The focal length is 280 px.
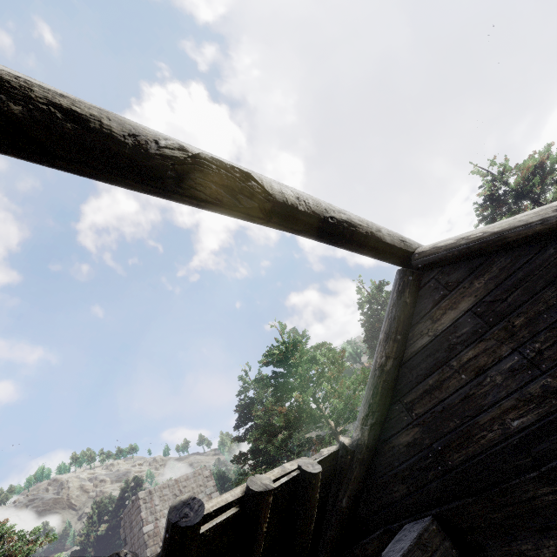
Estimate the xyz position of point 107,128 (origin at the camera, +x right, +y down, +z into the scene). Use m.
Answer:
(-1.02, -0.89, 1.65)

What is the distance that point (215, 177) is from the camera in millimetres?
2164

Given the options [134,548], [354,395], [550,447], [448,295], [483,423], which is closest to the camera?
[550,447]

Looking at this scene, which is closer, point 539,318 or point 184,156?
point 184,156

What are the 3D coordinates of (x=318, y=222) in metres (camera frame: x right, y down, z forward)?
(0.40, -0.56, 2.80)

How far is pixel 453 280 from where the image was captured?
3.61 meters

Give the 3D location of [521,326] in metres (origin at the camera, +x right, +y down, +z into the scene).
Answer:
(2.66, 0.53, 3.04)

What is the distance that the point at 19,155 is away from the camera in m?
1.55

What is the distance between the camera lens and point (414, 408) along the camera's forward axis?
3678 millimetres

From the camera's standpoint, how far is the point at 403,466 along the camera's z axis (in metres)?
3.65

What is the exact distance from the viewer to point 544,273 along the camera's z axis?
118 inches

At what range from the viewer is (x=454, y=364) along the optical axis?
135 inches

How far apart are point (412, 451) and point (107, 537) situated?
208ft

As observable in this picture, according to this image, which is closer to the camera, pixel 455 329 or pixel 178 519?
pixel 178 519

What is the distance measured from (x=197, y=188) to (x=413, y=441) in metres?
3.97

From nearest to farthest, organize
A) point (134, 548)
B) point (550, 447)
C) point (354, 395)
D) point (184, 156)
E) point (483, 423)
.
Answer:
point (184, 156) < point (550, 447) < point (483, 423) < point (354, 395) < point (134, 548)

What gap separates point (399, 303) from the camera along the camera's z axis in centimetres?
392

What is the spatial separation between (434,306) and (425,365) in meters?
0.79

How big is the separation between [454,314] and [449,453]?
5.43 ft

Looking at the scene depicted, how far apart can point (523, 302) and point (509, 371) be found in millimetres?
771

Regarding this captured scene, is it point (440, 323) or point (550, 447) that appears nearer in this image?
point (550, 447)

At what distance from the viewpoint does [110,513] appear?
4538 centimetres

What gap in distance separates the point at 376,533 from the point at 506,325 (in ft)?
10.2
